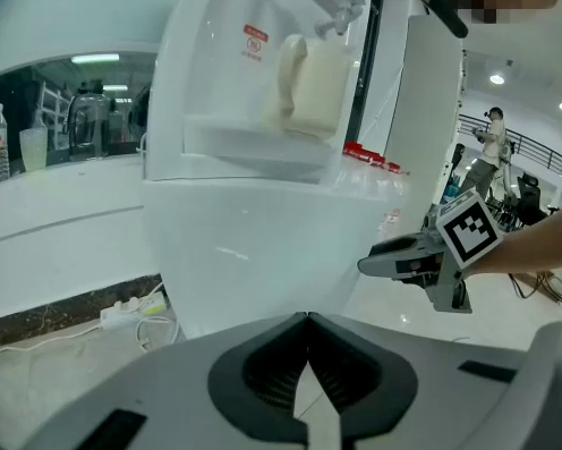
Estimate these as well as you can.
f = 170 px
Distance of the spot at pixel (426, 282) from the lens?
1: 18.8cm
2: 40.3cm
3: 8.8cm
1
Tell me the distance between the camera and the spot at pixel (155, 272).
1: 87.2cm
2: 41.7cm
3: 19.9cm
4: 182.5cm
2
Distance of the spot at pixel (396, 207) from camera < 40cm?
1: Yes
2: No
2
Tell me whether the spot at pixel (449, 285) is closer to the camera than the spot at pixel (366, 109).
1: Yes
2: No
1
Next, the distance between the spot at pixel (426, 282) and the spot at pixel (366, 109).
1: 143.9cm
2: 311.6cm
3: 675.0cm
1
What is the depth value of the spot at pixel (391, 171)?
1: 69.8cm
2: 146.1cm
1
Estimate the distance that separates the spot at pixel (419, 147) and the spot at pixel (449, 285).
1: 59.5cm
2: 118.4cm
2
